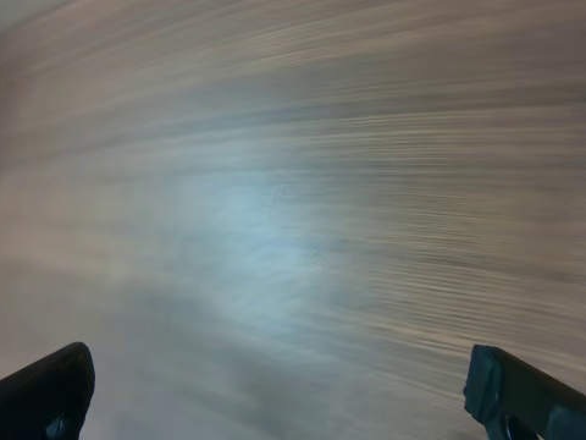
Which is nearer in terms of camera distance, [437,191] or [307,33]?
[437,191]

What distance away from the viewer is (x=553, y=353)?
0.206m

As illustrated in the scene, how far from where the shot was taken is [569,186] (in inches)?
8.61

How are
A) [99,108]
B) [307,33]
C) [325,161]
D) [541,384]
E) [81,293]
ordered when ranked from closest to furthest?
[541,384], [325,161], [307,33], [81,293], [99,108]

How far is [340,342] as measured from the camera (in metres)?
0.264

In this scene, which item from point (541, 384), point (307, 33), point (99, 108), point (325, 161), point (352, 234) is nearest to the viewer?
point (541, 384)

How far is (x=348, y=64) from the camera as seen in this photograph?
1.016ft

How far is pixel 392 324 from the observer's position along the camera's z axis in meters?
0.249

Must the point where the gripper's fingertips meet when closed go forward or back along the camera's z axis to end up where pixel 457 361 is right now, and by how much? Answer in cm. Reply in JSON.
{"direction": "forward", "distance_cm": 13.2}

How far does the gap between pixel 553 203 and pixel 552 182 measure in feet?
0.040

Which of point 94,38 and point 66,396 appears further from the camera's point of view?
point 94,38

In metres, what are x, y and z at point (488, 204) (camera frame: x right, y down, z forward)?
(0.117, -0.009, 0.237)

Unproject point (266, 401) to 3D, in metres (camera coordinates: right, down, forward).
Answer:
(-0.019, 0.129, 0.280)

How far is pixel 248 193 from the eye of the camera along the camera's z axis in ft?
1.083

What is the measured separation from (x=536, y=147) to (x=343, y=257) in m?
0.134

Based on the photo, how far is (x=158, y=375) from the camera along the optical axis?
336 mm

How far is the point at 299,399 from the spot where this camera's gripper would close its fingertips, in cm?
19.4

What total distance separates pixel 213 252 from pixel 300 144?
116mm

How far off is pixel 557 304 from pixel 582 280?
0.058ft

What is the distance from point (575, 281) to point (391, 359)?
109 mm

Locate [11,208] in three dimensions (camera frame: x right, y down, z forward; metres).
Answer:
(-0.386, -0.016, 0.532)

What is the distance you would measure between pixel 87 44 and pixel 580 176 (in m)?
0.577

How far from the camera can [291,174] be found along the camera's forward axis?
0.313m

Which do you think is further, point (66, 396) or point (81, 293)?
point (81, 293)

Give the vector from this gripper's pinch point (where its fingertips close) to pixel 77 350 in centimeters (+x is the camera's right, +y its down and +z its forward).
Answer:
(-4.7, -0.5, -0.7)

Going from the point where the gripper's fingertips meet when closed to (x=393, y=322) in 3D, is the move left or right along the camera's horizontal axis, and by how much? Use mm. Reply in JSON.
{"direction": "right", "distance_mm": 65}

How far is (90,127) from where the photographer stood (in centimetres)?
47.6
